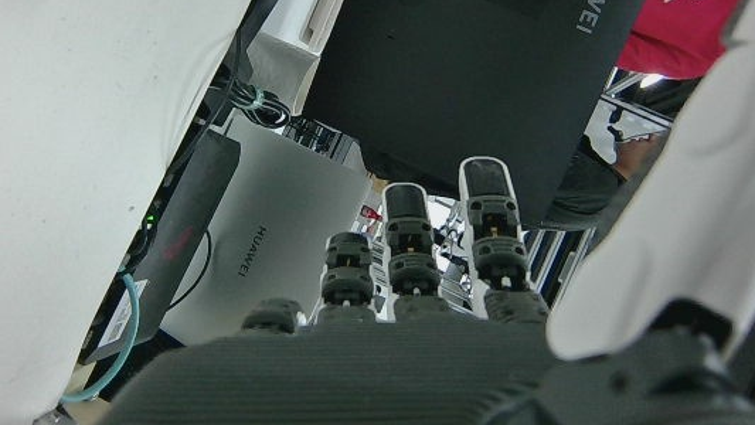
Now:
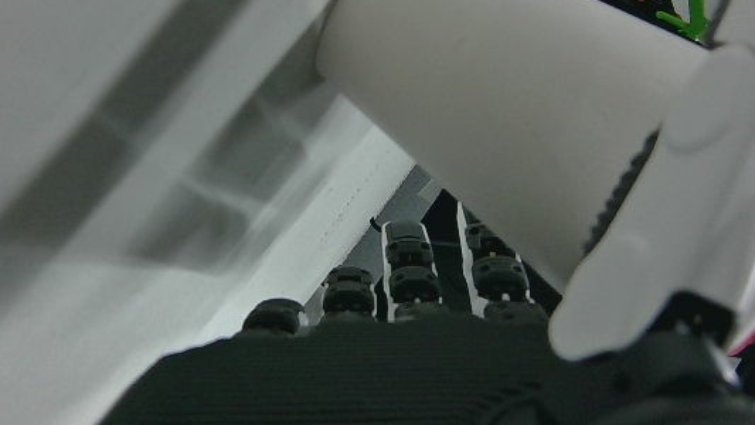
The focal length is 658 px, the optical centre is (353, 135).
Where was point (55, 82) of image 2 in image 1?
out of view
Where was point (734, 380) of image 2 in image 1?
on the gripper
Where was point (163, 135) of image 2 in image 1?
out of view
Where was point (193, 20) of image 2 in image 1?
out of view
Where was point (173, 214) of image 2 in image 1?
out of view
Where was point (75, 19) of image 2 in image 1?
out of view
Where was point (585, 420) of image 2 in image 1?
on the gripper
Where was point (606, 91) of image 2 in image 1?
out of view
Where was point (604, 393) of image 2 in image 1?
on the gripper
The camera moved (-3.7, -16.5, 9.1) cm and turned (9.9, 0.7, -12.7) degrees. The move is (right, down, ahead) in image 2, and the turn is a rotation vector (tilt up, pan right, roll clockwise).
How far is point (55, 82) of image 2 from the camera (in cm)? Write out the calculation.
Match in image 1: out of view, so can't triangulate
Depth ≈ 9.5 cm
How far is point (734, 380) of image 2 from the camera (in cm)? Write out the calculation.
Match in image 1: it moves with the camera, so can't triangulate
Depth ≈ 7.6 cm
